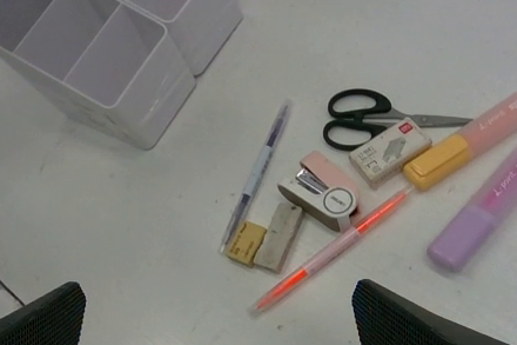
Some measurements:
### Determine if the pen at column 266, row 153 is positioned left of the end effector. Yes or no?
no

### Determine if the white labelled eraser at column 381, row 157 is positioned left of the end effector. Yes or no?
no

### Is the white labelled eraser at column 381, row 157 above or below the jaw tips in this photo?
In the photo, the white labelled eraser at column 381, row 157 is above the jaw tips.

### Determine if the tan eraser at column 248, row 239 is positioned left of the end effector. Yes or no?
no

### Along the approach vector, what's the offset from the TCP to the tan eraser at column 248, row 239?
The fingertips would draw even with the tan eraser at column 248, row 239 after a forward move of 14.3 cm.

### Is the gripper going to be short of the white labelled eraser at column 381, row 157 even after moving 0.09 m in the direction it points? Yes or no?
yes

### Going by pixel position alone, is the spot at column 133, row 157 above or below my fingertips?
In the photo, the spot at column 133, row 157 is above the fingertips.

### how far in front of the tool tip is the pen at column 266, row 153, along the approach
The along-axis distance from the fingertips to the pen at column 266, row 153 works out to 22.0 cm.

